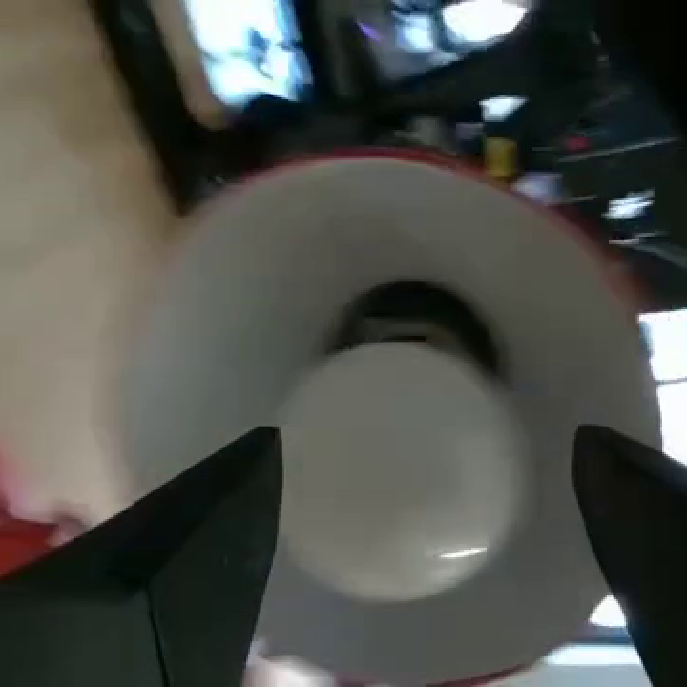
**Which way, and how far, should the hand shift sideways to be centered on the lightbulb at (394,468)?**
0.6 cm left

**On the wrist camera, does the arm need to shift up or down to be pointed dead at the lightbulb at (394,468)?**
down

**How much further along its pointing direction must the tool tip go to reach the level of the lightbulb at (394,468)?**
3.5 cm

